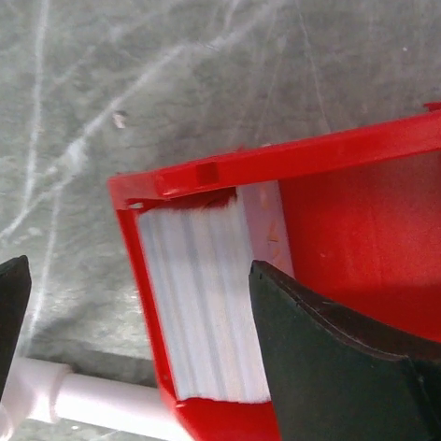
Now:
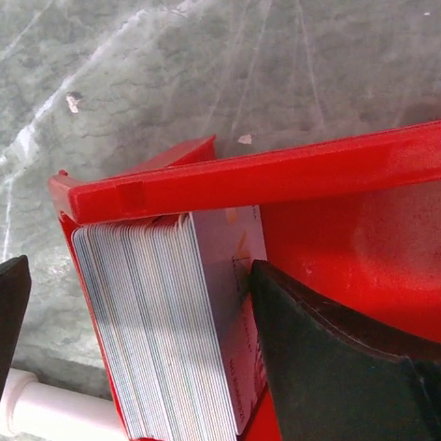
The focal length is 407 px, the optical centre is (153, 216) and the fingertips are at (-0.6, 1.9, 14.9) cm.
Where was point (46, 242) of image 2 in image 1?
[88, 241]
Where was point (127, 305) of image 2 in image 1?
[184, 276]
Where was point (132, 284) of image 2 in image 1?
[190, 257]
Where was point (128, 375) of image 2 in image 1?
[180, 337]
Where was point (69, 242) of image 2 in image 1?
[129, 229]
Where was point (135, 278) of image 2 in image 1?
[192, 252]
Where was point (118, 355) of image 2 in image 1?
[172, 321]
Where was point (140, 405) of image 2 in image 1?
[189, 366]
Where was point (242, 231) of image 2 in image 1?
[271, 218]
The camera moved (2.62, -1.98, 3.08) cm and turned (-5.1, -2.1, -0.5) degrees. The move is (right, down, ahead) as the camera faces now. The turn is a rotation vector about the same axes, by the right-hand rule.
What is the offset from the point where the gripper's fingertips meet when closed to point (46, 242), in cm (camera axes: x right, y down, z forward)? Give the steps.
In image 1: (88, 241)
Lens distortion: small
Corrected for the turn = (88, 241) rotated by (5.1, 2.1, 0.5) degrees = (103, 204)
Disparity in x = 103 - 46 = 57 px
Pixels from centre = 103 - 153 = -50 px
Depth = (focal length * move right - pixels from centre * move ahead) / disparity = (407 * 2.62 - (-50) * 3.08) / 57 = (1066.34 - (-154)) / 57 = 1220.34 / 57 = 21.4 cm
Right of the camera = (x - centre x) * depth / focal length = (46 - 153) * 21.4 / 407 = -5.6 cm
Down from the camera = (y - centre y) * depth / focal length = (242 - 216) * 21.4 / 407 = 1.4 cm
Offset = (right, down, depth) - fingertips = (-5.6, 1.4, 21.4) - (-0.6, 1.9, 14.9) = (-5.0, -0.5, 6.5) cm
Between the fingers? no
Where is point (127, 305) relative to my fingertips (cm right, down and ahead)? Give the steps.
In image 1: (184, 276)
Lens distortion: small
Corrected for the turn = (184, 276) rotated by (5.1, 2.1, 0.5) degrees = (198, 240)
Disparity in x = 198 - 127 = 71 px
Pixels from centre = 198 - 153 = 45 px
Depth = (focal length * move right - pixels from centre * move ahead) / disparity = (407 * 2.62 - 45 * 3.08) / 71 = (1066.34 - 138.6) / 71 = 927.74 / 71 = 13.1 cm
Right of the camera = (x - centre x) * depth / focal length = (127 - 153) * 13.1 / 407 = -0.8 cm
Down from the camera = (y - centre y) * depth / focal length = (305 - 216) * 13.1 / 407 = 2.9 cm
Offset = (right, down, depth) - fingertips = (-0.8, 2.9, 13.1) - (-0.6, 1.9, 14.9) = (-0.2, 1.0, -1.8) cm
Between the fingers? yes
